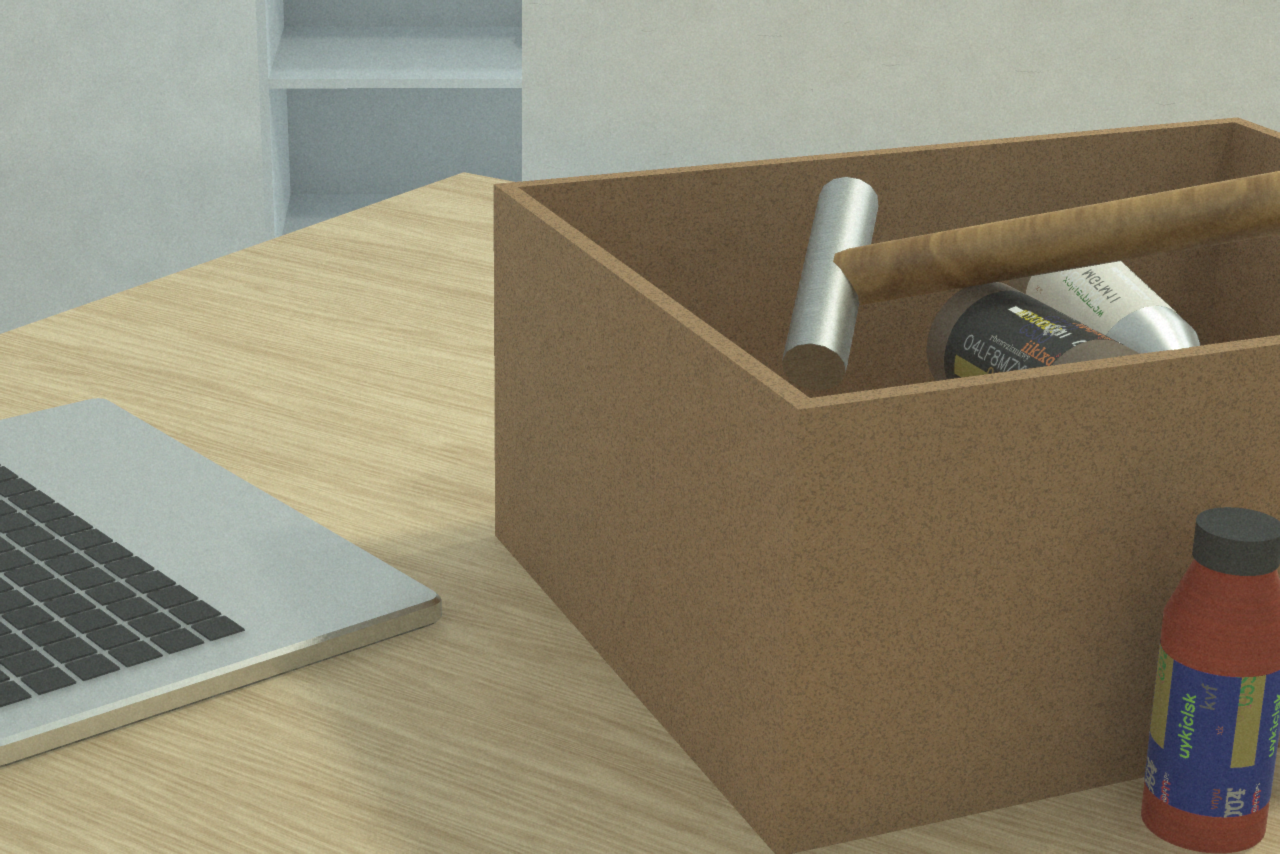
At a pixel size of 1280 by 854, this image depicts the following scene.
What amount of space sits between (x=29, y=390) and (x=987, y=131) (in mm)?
676

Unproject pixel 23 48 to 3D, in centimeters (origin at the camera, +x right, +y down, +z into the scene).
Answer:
(-86.8, -53.3, 317.3)

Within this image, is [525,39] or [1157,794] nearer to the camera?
[1157,794]

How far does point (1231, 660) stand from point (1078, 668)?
0.209ft

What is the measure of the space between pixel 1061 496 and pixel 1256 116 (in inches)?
28.49

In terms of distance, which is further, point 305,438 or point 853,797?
point 305,438

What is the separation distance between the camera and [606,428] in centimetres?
90.5

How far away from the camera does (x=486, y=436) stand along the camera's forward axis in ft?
3.860

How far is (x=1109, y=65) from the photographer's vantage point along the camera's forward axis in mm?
1482

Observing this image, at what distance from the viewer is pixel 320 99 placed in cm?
249.8

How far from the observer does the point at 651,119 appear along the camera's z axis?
168.5 cm

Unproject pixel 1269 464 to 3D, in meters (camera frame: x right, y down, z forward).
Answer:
(0.232, 0.014, 0.829)

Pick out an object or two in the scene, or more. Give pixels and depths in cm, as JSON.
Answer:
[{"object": "hammer", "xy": [993, 254], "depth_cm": 93.7}]

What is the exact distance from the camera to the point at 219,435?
1171 mm

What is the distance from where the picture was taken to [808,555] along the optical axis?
0.762 meters

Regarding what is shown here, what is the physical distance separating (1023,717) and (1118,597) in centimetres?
5.6

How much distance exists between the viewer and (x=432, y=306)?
1.377m

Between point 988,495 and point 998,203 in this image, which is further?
point 998,203
